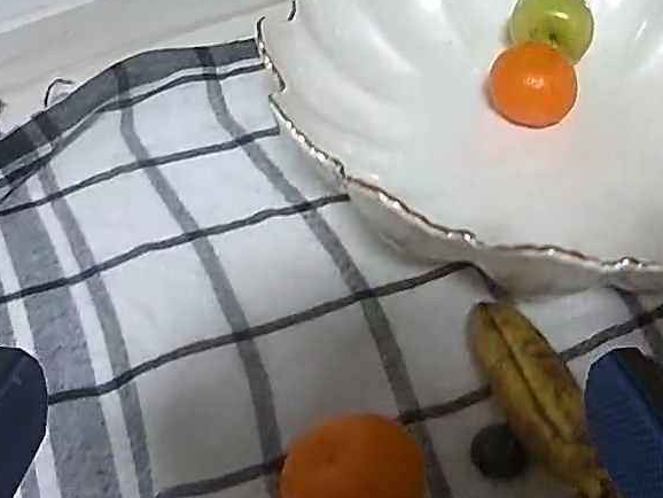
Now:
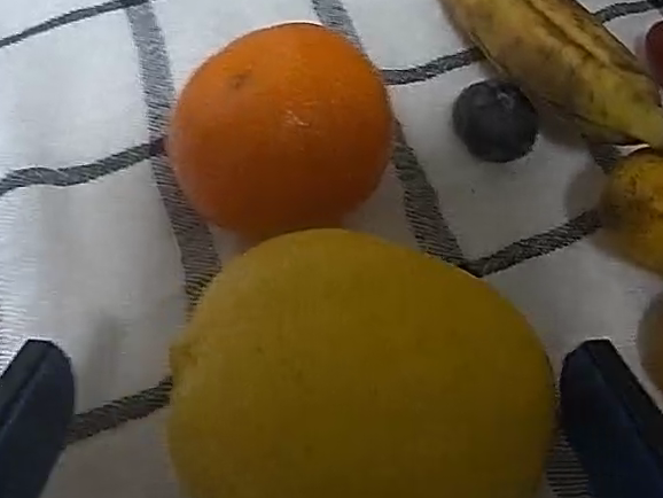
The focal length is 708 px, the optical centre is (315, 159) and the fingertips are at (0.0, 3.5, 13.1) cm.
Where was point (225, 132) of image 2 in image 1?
[319, 492]
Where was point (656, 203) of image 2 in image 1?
out of view
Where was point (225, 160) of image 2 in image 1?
out of view
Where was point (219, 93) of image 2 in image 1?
[315, 466]
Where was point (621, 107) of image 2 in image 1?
[574, 471]
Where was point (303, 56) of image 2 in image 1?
[368, 446]
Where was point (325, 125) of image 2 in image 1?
[382, 489]
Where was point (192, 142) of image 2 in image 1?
[297, 496]
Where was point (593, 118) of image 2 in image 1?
[559, 472]
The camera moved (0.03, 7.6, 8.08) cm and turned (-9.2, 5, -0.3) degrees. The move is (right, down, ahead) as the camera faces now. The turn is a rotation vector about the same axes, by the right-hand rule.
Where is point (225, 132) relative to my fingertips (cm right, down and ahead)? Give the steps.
In image 1: (319, 492)
Lens distortion: too large to triangulate
Depth by eye ≈ 13.5 cm
Right of the camera = (x - centre x) · depth / focal length = (225 - 315) · 13.5 / 708 = -1.7 cm
Down from the camera = (y - centre y) · depth / focal length = (132 - 159) · 13.5 / 708 = -0.5 cm
Offset = (right, down, depth) - fingertips = (-1.7, -0.5, 13.5) - (0.0, 3.5, 13.1) = (-1.7, -4.0, 0.4) cm
If I closed now, would that point be between the fingertips? no
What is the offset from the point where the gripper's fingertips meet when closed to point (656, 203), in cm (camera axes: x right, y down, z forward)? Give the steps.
In image 1: out of view, so can't triangulate
Depth by eye ≈ 12.3 cm
Right of the camera ≈ 6.5 cm
Down from the camera ≈ 0.8 cm
Offset = (right, down, depth) - fingertips = (6.5, 0.8, 12.3) - (0.0, 3.5, 13.1) = (6.5, -2.7, -0.8) cm
If I closed now, would that point be between the fingertips? no
